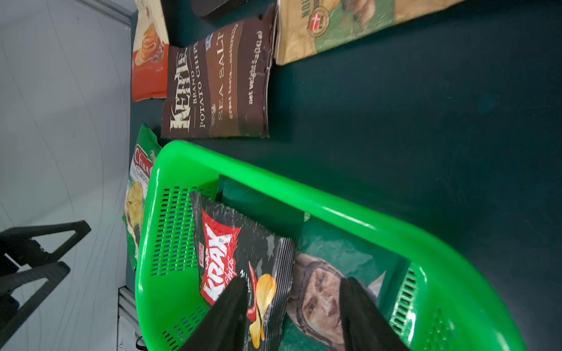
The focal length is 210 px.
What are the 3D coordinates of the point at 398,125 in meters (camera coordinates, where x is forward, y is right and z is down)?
(0.200, 0.117, -0.047)

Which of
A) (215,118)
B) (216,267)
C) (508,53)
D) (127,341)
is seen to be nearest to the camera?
(508,53)

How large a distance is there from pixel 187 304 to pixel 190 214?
13.1cm

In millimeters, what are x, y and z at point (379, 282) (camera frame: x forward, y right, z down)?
(189, 90, 91)

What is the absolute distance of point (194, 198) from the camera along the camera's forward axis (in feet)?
1.063

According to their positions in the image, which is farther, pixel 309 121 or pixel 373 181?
pixel 309 121

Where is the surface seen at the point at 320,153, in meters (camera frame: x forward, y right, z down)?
(0.250, 0.048, -0.025)

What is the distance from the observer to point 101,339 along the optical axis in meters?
0.608

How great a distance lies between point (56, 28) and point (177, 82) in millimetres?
370

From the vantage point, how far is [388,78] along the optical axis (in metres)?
0.207

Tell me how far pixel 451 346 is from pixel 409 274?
0.164ft

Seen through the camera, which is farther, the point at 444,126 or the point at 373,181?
the point at 373,181

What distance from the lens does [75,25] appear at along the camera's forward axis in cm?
53.0

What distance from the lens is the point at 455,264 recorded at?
0.341ft

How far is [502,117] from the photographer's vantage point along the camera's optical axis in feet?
0.518

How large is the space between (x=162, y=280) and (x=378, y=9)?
1.423 feet

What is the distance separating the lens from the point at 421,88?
0.190 m

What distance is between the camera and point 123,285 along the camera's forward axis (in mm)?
637

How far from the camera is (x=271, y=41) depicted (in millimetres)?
260

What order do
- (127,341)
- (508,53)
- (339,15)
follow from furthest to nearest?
(127,341), (339,15), (508,53)

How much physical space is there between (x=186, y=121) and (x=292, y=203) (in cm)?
32.7

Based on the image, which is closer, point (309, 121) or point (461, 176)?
point (461, 176)

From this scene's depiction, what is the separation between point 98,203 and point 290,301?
24.24 inches
